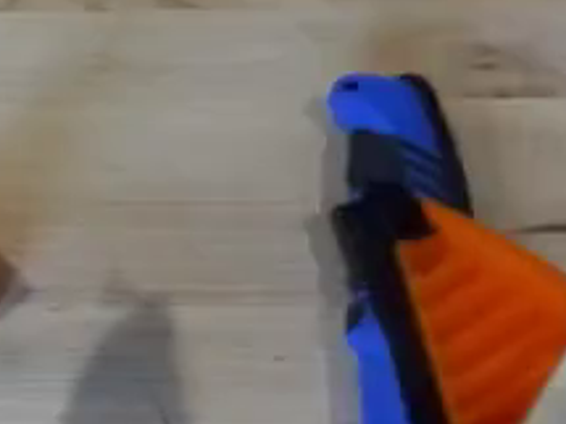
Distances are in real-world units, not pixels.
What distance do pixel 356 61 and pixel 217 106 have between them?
66 millimetres

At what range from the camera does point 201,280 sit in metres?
0.403

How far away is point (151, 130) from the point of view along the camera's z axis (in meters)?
0.419

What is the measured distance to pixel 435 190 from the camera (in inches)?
15.12

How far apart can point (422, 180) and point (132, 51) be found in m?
0.141

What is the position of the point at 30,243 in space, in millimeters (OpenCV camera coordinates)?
(-107, 14, 400)

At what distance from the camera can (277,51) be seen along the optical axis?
43.3 centimetres

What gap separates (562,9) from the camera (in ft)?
1.476

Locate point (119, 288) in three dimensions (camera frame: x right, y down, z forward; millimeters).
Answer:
(-68, 32, 399)

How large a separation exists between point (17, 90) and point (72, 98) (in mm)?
26

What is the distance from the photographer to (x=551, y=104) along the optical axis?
0.437 m

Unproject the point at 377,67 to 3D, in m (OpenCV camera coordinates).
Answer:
(0.041, -0.065, 0.435)

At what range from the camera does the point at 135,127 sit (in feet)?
1.372

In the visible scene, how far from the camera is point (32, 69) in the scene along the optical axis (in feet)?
1.384

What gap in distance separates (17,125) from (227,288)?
0.385 ft

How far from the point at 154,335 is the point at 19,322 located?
0.056m

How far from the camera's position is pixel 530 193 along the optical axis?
42.5 centimetres
